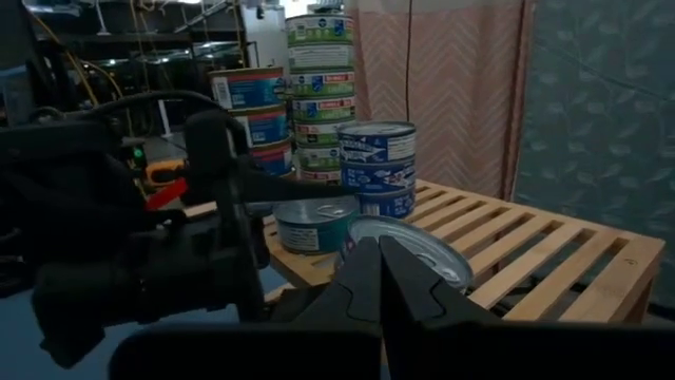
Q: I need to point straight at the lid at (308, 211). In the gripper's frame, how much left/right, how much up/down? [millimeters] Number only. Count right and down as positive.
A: [-41, 74]
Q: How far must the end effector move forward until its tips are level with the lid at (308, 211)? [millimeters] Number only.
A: 200
